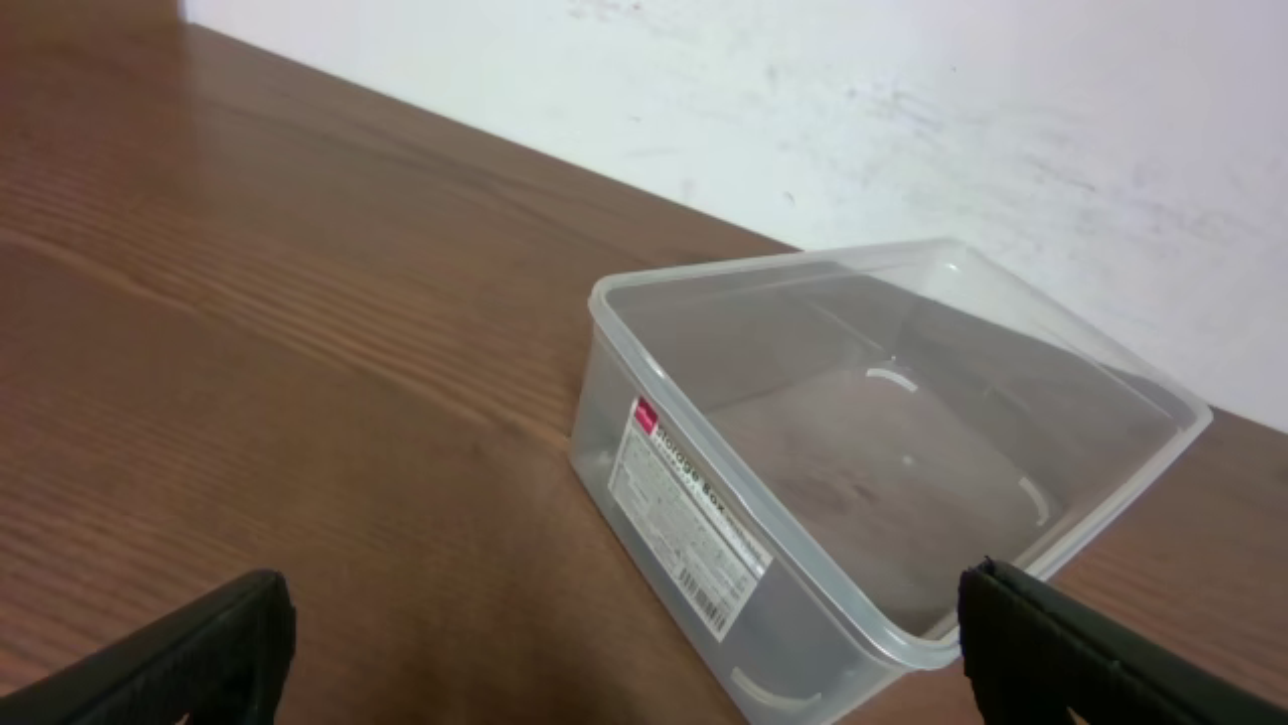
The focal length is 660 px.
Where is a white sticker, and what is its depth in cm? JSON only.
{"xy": [713, 556], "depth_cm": 23.6}
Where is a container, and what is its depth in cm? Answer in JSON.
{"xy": [866, 423], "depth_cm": 42.9}
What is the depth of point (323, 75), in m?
0.611
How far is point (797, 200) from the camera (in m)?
0.589
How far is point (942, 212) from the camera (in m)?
0.569
